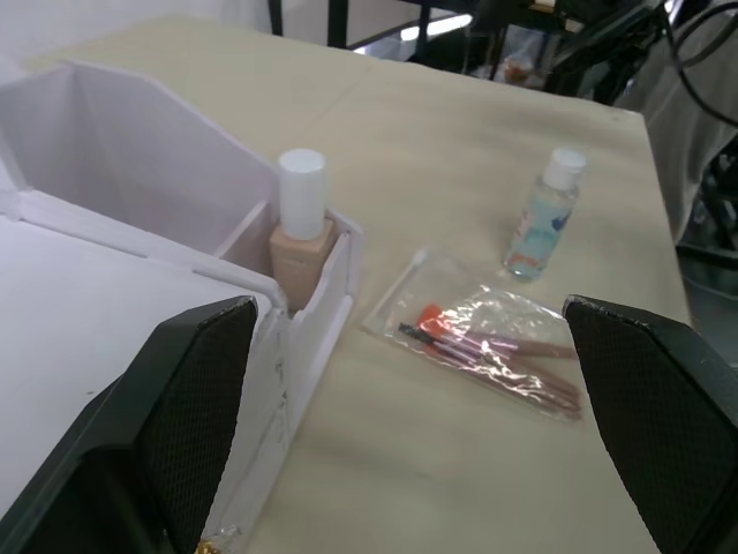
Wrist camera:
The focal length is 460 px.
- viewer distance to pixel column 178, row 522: 2.5 inches
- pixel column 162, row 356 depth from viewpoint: 2.6 inches
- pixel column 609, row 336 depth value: 3.3 inches
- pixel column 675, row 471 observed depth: 2.6 inches
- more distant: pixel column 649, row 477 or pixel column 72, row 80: Pixel column 72, row 80
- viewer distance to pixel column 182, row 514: 2.5 inches
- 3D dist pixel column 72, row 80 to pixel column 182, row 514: 11.0 inches
